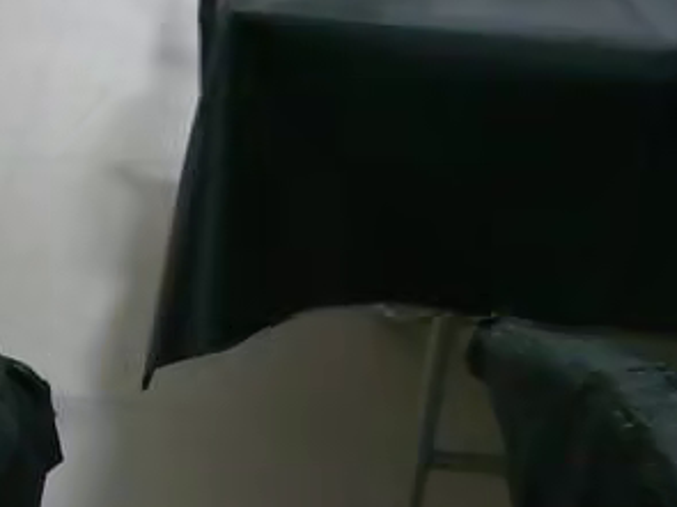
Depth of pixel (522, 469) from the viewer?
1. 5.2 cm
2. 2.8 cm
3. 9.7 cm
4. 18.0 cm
3
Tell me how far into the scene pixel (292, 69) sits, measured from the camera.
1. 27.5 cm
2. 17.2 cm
1
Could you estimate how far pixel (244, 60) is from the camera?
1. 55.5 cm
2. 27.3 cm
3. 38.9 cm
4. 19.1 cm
2
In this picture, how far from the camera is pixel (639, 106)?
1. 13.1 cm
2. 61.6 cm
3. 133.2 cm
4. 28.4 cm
4
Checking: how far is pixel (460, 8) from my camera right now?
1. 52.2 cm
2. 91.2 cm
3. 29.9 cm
3
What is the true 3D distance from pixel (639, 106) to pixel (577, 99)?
1.8 cm
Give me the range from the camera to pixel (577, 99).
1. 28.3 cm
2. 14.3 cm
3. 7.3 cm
1
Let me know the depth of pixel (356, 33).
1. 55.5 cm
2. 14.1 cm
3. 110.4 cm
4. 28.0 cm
4
